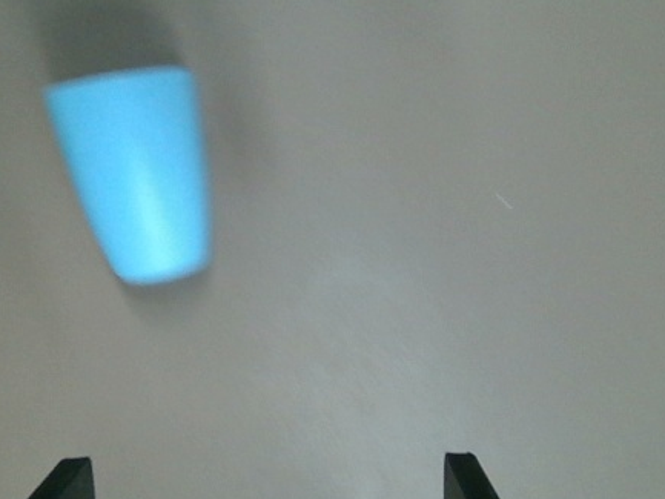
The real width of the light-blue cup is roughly 2.6 inches.
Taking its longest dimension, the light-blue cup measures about 4.3 inches.
